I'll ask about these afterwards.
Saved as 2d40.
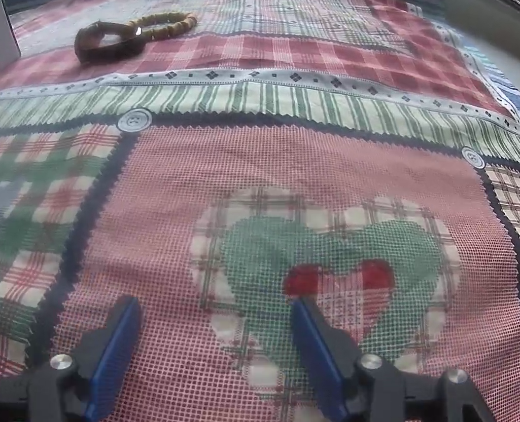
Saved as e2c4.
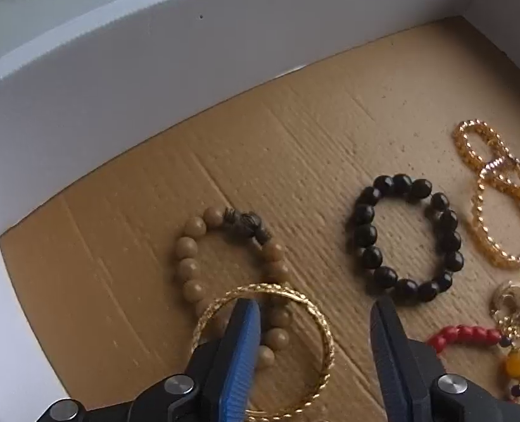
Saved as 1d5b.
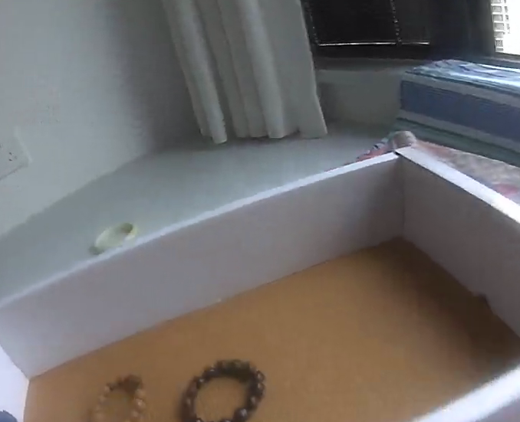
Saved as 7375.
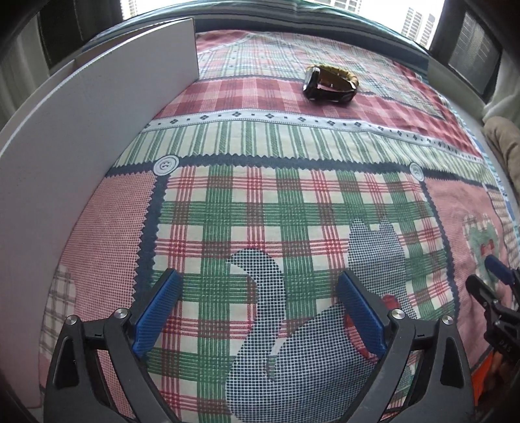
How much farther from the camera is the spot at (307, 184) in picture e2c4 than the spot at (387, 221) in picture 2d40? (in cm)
7.4 centimetres.

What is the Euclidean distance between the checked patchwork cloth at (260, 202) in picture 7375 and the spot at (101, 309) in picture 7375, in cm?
~13.7 centimetres.

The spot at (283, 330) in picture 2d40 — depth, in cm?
~11.5 centimetres.

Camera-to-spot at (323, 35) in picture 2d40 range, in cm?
~30.3 centimetres.

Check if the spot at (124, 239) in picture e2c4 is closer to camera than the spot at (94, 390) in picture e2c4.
Nope.

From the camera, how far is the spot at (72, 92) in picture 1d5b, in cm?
~98.9 centimetres.

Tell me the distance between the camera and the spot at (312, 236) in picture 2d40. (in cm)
~14.2 centimetres.

